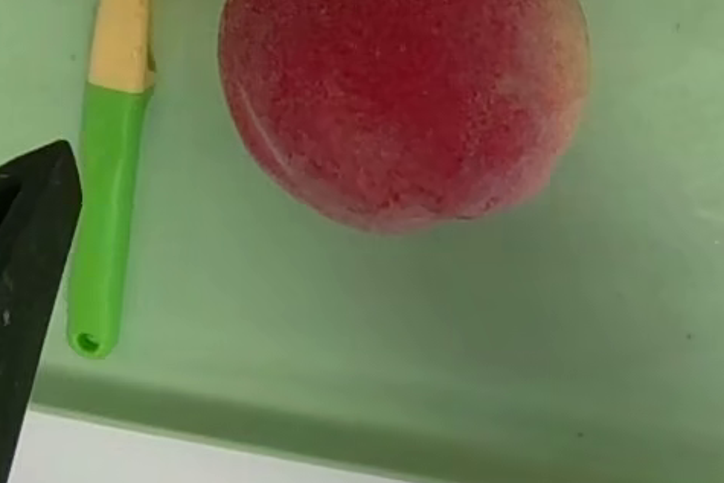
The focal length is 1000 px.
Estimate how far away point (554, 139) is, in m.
0.178
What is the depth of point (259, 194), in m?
0.254
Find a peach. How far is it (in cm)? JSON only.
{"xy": [406, 66], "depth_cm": 16.4}
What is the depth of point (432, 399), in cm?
26.6
